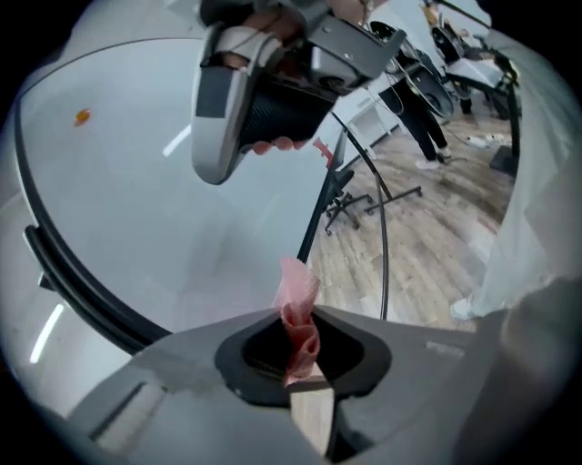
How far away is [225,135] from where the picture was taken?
0.08m

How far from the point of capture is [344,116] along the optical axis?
6.966 feet

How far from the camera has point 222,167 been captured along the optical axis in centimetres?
9.8
